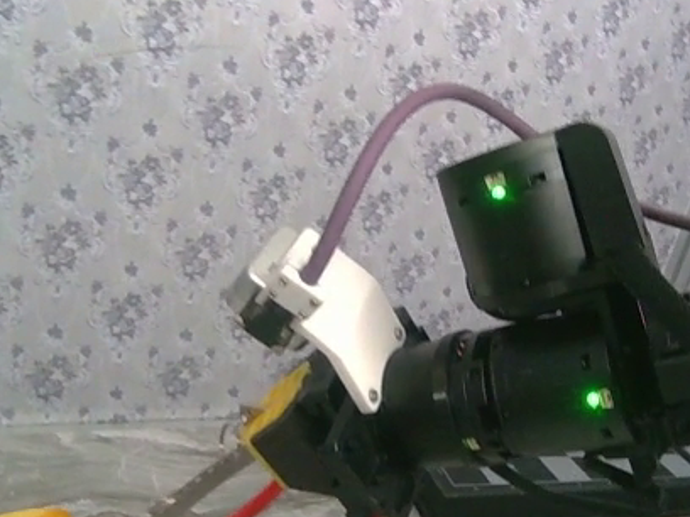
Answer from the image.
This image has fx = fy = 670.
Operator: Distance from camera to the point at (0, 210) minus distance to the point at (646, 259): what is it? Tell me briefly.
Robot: Looks like 0.345 m.
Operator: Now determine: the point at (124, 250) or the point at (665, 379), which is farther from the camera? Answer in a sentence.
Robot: My answer is the point at (124, 250).
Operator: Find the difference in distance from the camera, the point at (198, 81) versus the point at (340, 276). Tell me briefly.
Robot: About 0.311 m.
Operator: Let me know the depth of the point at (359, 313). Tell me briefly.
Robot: Close to 0.286 m.
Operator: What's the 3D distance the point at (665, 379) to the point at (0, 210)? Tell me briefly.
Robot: Around 0.533 m, point to point.
